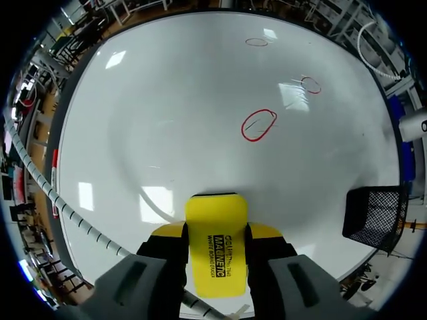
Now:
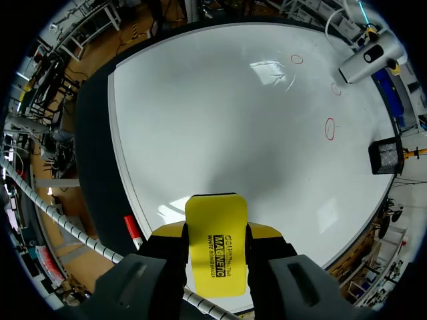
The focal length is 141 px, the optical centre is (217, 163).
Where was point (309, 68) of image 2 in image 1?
[272, 52]
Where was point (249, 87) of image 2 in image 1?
[161, 62]
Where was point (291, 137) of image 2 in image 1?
[170, 115]
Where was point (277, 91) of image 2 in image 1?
[189, 66]
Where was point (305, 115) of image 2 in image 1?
[213, 94]
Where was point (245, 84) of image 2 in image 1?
[161, 59]
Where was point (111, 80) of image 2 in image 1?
[98, 51]
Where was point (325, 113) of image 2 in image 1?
[260, 101]
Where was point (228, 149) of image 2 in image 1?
[109, 114]
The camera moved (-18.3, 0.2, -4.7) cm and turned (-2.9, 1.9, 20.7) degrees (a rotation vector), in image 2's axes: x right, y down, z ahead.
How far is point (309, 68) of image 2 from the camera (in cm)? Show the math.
Match in image 1: (272, 52)
Lens distortion: too large to triangulate
Estimated depth ≈ 19.7 cm
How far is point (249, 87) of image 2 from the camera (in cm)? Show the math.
Match in image 1: (161, 62)
Lens distortion: too large to triangulate
Estimated depth ≈ 19.1 cm
